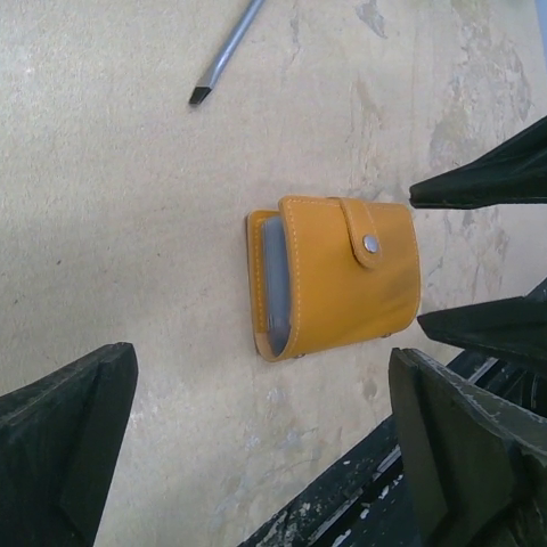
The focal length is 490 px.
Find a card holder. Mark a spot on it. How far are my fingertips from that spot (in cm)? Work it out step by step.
Where the fingertips would meet: pixel (260, 358), depth ~ 14.8 cm
Card holder: pixel (334, 296), depth ~ 23.1 cm
Ahead = object depth - fingertip depth = 23.1 - 14.8 = 8.3 cm
Right of the fingertips ~ 3.0 cm
Down from the fingertips ~ -1.5 cm
Straight-line distance = sqrt(ahead**2 + right**2 + down**2) = sqrt(8.3**2 + 3.0**2 + (-1.5)**2) = 9.0 cm
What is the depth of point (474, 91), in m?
0.426
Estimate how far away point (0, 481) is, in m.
0.078
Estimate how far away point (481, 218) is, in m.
0.416
